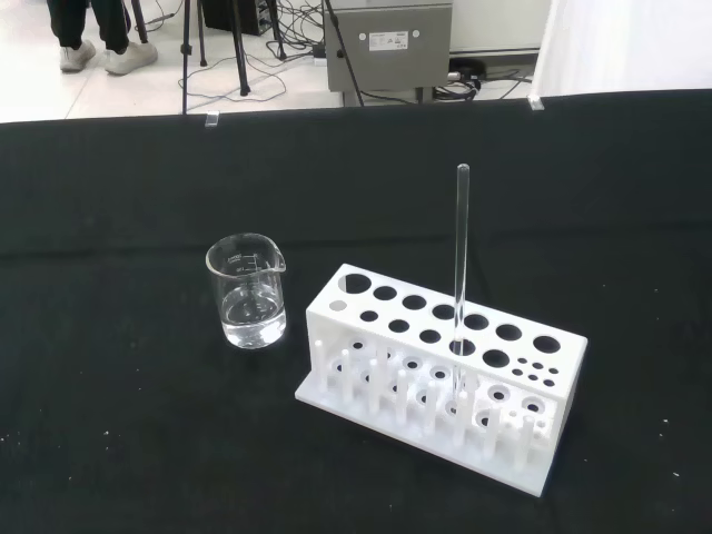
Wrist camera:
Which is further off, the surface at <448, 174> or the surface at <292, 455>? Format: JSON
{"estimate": "surface at <448, 174>"}
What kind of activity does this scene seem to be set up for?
It looks like a simple lab task involving handling glassware.
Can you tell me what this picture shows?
A glass beaker with some clear liquid sits beside a white rack holding a thin, upright piece of glass on a black-covered table, with a person's feet, cables and equipment in the background.
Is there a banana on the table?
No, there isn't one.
